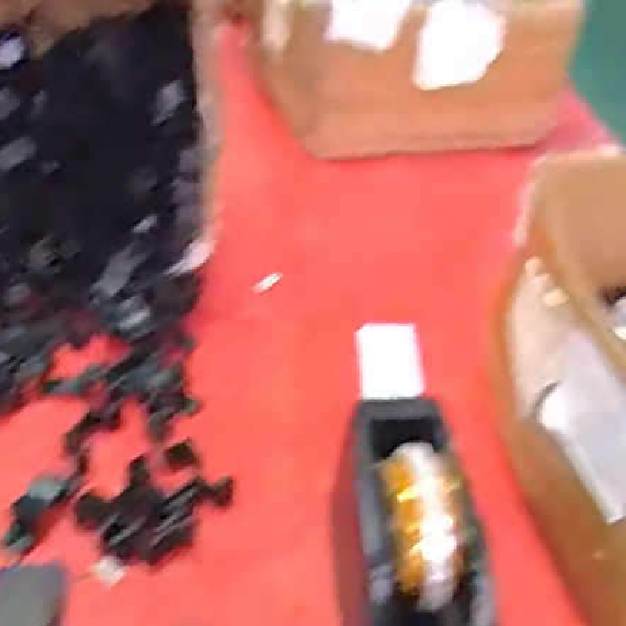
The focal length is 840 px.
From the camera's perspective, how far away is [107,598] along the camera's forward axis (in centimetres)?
50.5

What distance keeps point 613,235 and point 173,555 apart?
1.287ft

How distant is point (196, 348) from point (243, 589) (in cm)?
22.4

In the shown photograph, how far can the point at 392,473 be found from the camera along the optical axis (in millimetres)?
468

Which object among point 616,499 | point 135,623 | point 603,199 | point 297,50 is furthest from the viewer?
point 297,50

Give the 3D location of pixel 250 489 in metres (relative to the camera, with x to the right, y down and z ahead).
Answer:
(-0.043, 0.122, 0.589)

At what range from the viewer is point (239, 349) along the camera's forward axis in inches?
27.77

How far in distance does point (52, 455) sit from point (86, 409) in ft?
0.157

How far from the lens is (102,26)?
2.484ft

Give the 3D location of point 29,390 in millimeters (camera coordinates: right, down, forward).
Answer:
(-208, 57, 630)

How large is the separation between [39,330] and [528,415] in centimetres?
37.7

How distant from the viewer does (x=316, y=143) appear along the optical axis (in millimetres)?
950

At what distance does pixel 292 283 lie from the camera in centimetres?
78.8

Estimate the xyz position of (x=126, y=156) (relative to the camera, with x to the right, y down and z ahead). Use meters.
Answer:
(-0.160, -0.135, 0.731)

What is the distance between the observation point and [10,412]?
620 mm

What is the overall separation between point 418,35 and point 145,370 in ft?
1.551

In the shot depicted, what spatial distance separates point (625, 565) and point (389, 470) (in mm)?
134

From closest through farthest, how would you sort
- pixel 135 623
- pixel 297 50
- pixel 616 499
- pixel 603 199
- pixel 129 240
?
pixel 616 499
pixel 135 623
pixel 603 199
pixel 129 240
pixel 297 50

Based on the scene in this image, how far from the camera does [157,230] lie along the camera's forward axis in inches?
28.13

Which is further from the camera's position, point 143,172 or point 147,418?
point 143,172

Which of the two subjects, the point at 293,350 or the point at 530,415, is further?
the point at 293,350

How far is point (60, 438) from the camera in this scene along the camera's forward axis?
0.588 metres

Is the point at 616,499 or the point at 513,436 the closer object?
the point at 616,499
